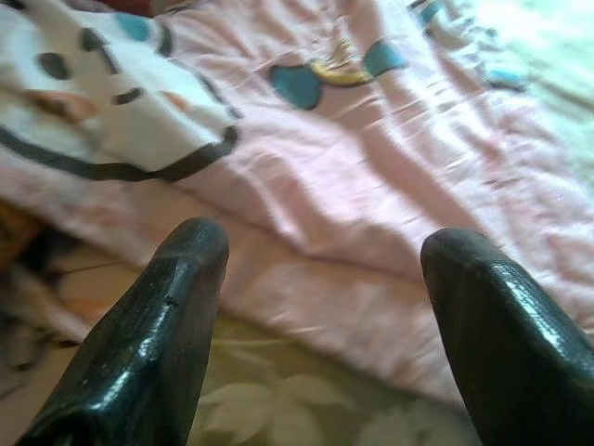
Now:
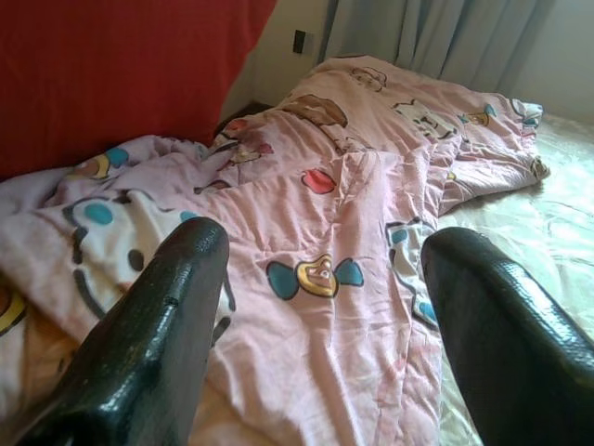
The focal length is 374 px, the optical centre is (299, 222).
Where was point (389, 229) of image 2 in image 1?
[412, 11]
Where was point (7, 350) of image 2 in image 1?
out of view
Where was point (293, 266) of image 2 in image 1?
[304, 62]
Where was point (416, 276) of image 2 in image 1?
[472, 45]
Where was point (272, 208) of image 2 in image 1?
[250, 22]
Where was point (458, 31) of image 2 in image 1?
out of view
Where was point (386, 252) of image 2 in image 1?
[420, 31]
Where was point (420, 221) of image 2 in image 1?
out of view
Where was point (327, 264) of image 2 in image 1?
[349, 56]
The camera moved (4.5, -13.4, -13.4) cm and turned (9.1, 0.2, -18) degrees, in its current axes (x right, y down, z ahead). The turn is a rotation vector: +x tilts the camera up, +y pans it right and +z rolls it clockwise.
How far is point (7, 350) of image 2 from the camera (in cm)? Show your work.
Match in image 1: out of view, so can't triangulate
Estimated depth ≈ 29.5 cm
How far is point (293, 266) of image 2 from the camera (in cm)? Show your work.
Match in image 1: (304, 62)
Lens distortion: small
Corrected for the turn = (304, 62) rotated by (-9.1, -0.2, 18) degrees = (340, 136)
Disparity in y = 136 − 266 = -130 px
Pixels from centre = 136 − 222 = -86 px
Depth = (focal length × move down − pixels from centre × move ahead) ÷ disparity = (374 × (-13.4) − (-86) × (-13.4)) ÷ (-130) = (-5011.6 − 1152.4) ÷ (-130) = -6164 ÷ (-130) = 47.4 cm
